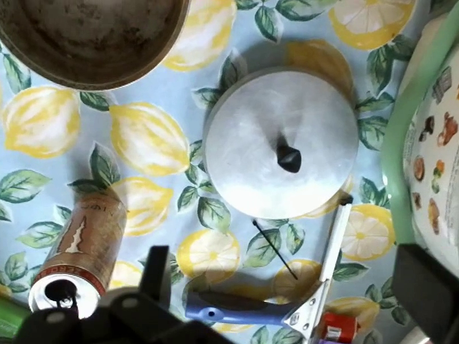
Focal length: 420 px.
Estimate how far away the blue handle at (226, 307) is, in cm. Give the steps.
Real size: about 12.1 cm
Endpoints: (186, 304), (289, 313)
Size in the image = sqrt((289 - 186)^2 + (313 - 304)^2) = 103 px
Distance = focal length * real size / size in the image = 420 * 12.1 / 103 = 49.3 cm
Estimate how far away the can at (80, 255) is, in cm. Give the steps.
Real size: about 5.2 cm
Endpoints: (55, 241), (111, 272)
Size in the image = sqrt((111 - 55)^2 + (272 - 241)^2) = 64 px
Distance = focal length * real size / size in the image = 420 * 5.2 / 64 = 34.1 cm
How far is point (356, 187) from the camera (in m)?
0.46
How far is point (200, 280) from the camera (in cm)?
50.0
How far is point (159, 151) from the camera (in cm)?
42.8
